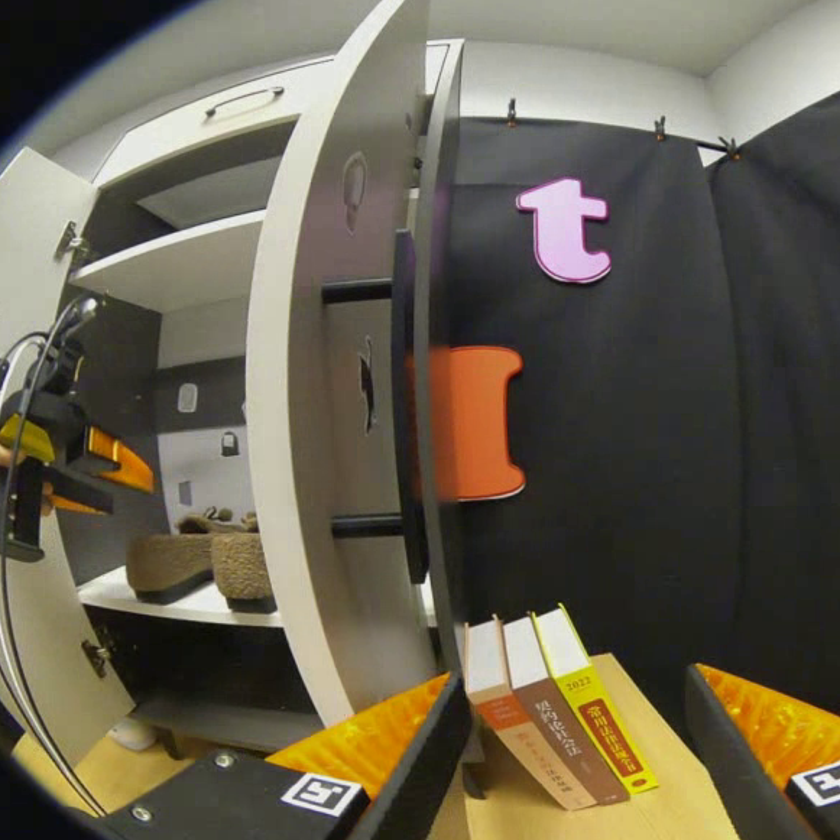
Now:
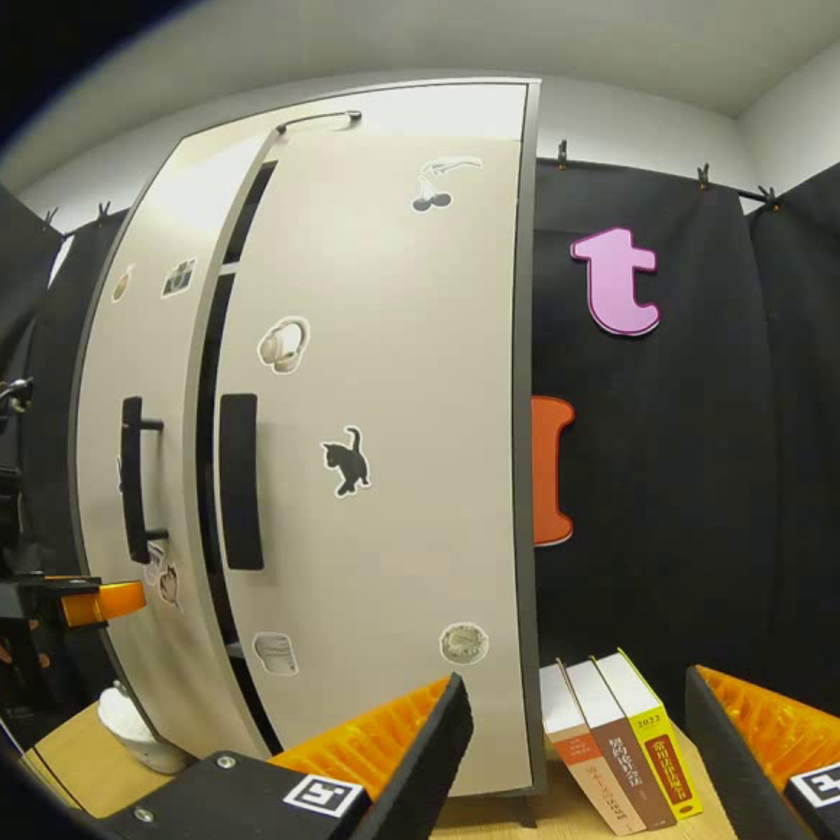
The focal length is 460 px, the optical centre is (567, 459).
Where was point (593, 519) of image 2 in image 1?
[545, 471]
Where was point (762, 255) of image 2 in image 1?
[722, 203]
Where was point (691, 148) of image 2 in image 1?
[653, 104]
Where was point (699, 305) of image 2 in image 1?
[653, 253]
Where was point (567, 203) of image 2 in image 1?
[514, 157]
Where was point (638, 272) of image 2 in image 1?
[587, 221]
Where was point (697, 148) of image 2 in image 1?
[659, 104]
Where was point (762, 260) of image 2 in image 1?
[721, 208]
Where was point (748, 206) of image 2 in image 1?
[708, 156]
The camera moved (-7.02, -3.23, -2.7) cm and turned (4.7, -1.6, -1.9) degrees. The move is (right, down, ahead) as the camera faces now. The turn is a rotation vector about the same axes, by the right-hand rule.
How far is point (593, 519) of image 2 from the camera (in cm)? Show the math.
Match in image 1: (545, 471)
Lens distortion: too large to triangulate
Depth by eye ≈ 85.4 cm
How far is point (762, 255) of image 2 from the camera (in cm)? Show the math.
Match in image 1: (722, 203)
Lens distortion: too large to triangulate
Depth by eye ≈ 101.4 cm
